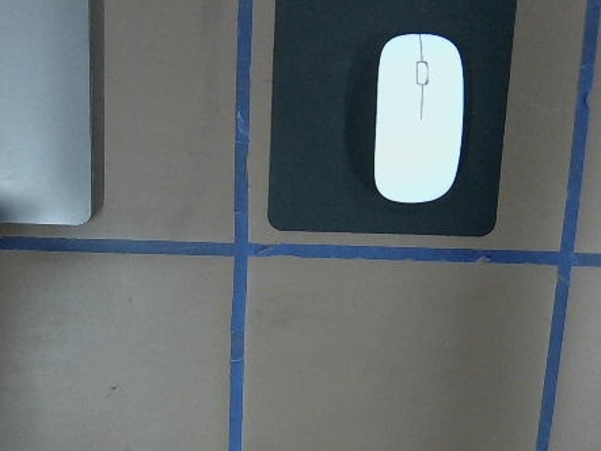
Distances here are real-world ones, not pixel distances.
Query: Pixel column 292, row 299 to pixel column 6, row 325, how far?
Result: 21.6 cm
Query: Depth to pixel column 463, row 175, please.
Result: 46.4 cm
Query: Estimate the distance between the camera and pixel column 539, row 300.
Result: 48.1 cm
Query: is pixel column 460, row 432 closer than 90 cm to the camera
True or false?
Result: True
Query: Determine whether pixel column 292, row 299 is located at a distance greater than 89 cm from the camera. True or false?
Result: False
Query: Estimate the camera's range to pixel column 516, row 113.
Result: 46.1 cm
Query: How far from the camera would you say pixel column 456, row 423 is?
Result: 49.0 cm
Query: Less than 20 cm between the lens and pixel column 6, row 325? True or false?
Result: False
